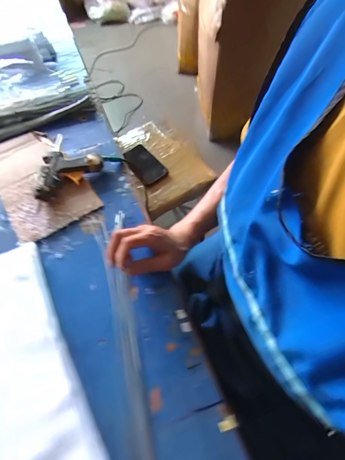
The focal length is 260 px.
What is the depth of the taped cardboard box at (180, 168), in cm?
82.8
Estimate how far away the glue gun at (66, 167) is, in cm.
48.6
